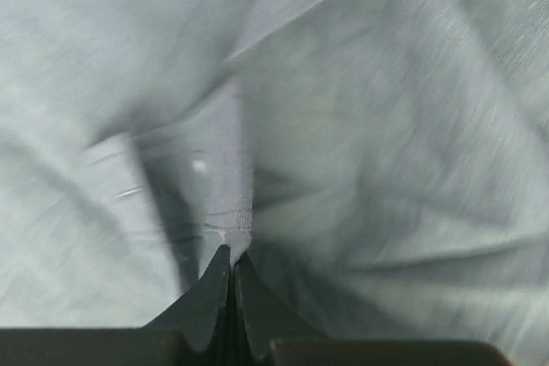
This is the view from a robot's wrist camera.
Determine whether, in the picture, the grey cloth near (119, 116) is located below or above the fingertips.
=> above
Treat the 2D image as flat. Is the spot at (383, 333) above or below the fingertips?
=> below
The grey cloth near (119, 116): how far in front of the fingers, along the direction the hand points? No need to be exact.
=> 7cm
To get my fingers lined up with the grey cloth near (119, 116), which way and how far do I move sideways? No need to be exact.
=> left: 5cm
